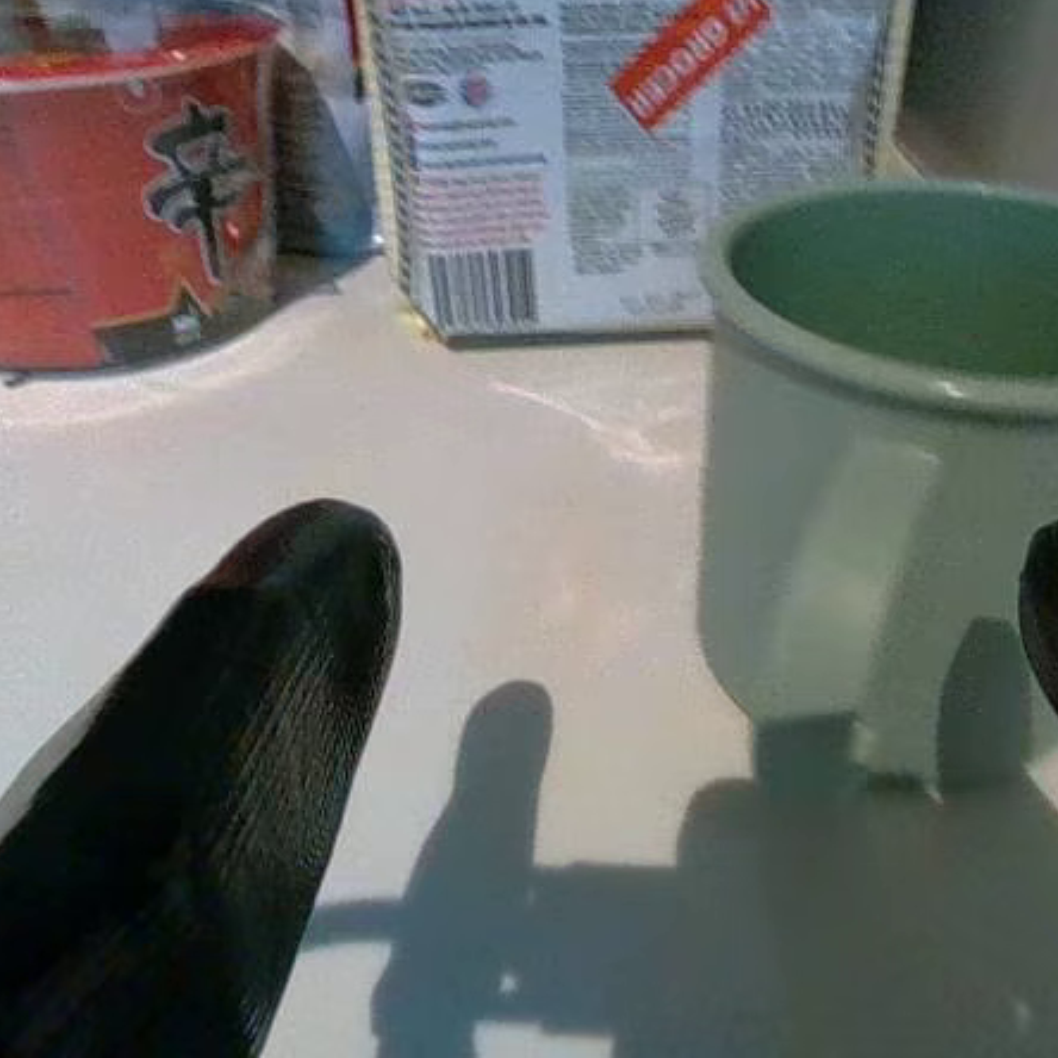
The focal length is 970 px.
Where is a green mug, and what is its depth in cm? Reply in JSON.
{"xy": [961, 425], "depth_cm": 11.3}
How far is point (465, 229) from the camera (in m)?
0.269
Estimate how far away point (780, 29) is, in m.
0.247
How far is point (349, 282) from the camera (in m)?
0.335
